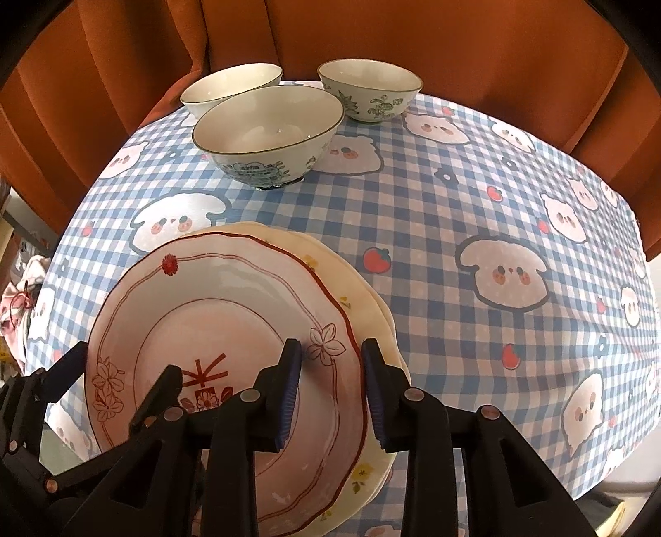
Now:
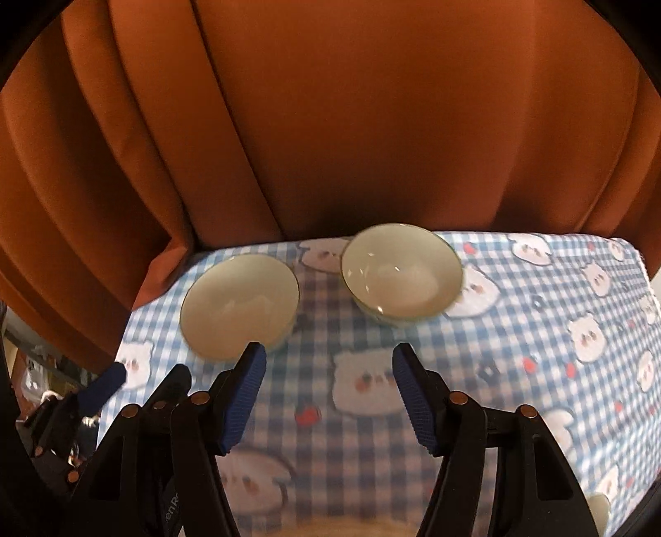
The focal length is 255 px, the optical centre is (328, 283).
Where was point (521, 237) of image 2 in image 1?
[503, 124]
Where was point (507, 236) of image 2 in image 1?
[488, 117]
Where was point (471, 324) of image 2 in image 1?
[434, 143]
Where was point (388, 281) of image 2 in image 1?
hidden
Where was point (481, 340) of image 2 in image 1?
[443, 157]
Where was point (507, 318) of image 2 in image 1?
[474, 156]
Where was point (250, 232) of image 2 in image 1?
hidden
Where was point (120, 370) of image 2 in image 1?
moved
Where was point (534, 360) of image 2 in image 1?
[500, 194]
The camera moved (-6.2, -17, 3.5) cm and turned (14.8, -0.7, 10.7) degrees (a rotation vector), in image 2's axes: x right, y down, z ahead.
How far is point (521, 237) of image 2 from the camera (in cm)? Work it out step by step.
In image 1: (503, 124)
Lens distortion: too large to triangulate
Depth by eye ≈ 33.3 cm
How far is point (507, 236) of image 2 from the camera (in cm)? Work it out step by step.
In image 1: (488, 117)
Lens distortion: too large to triangulate
Depth by eye ≈ 33.6 cm
